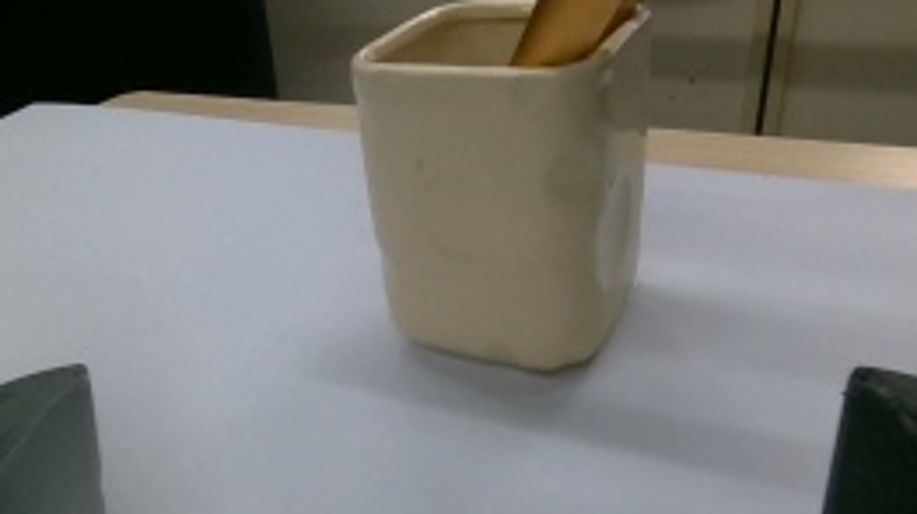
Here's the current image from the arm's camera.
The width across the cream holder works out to 0.094 meters.
